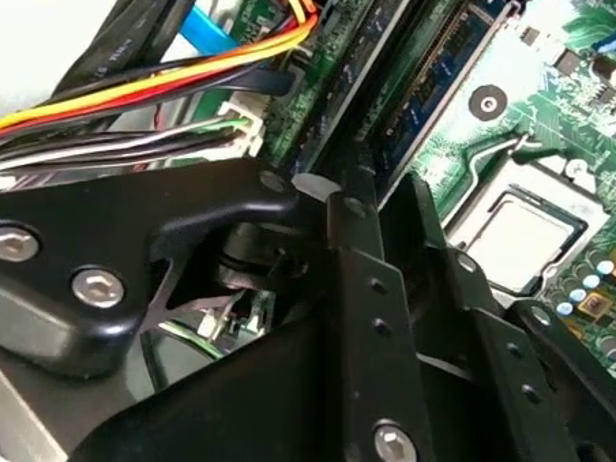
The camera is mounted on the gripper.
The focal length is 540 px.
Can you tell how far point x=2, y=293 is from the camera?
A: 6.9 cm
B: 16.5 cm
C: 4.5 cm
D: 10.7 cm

A

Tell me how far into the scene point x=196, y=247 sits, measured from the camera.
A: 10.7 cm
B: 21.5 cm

A

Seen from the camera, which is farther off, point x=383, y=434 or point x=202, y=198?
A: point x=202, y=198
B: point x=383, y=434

A

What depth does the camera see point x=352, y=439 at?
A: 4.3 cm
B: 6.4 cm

B

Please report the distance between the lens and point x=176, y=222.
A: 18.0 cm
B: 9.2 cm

B

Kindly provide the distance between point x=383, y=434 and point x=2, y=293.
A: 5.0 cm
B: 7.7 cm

A

